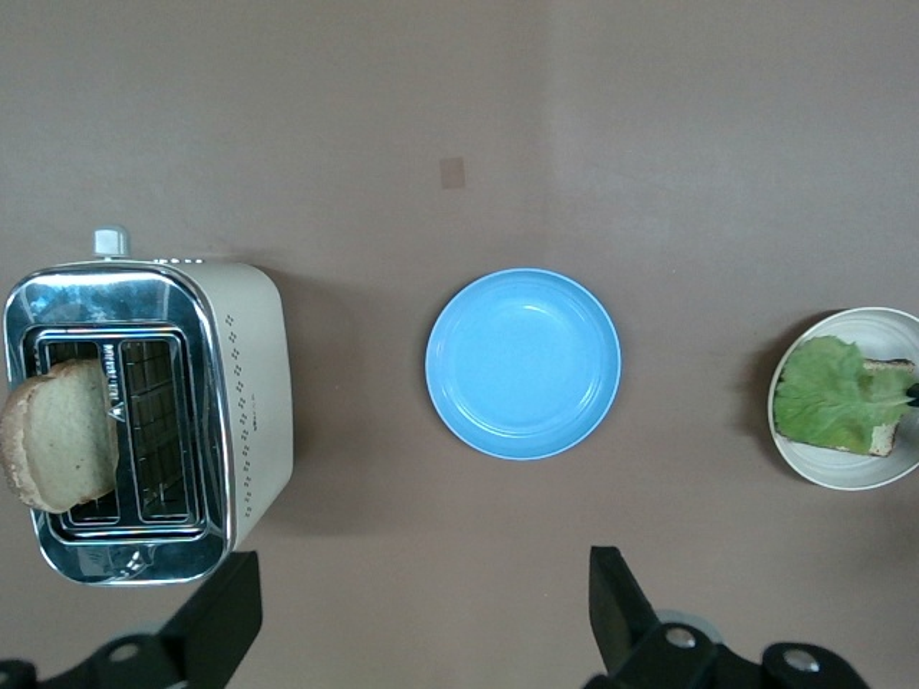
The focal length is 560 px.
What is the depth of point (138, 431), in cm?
41.9
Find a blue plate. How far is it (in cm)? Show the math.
Location: (523, 363)
Opposite edges: (425, 364), (621, 364)
Size in pixels = 621 - 425 = 196 px
Real size ≈ 20.0 cm
Distance = focal length × real size / size in pixels = 560 × 20.0 / 196 = 57.1 cm
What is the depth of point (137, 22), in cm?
52.9
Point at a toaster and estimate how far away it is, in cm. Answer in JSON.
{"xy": [142, 416], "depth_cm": 42.6}
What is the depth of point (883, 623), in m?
0.64
